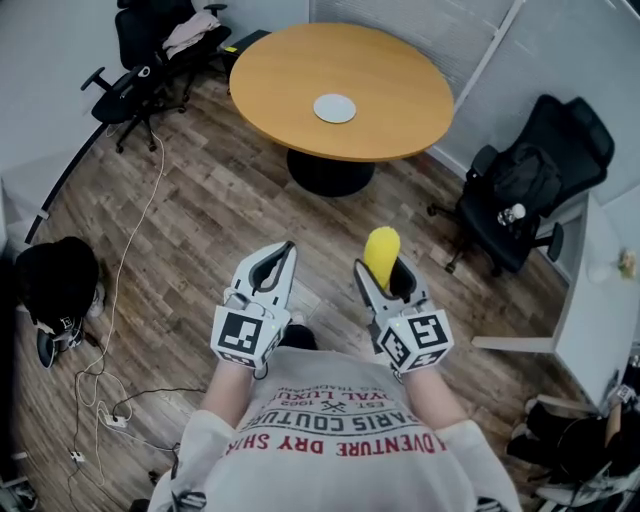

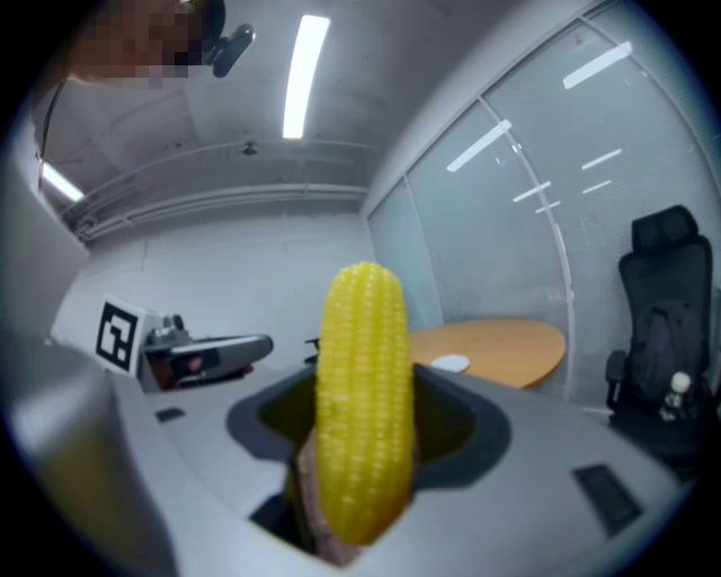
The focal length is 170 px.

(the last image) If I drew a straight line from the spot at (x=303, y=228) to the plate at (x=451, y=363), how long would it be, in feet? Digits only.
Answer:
8.8
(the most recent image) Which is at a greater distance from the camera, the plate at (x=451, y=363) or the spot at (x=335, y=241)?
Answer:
spot at (x=335, y=241)
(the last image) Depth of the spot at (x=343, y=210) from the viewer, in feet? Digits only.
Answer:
9.5
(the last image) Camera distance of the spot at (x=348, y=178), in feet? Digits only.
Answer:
9.3
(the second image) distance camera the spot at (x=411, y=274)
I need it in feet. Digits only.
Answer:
6.4
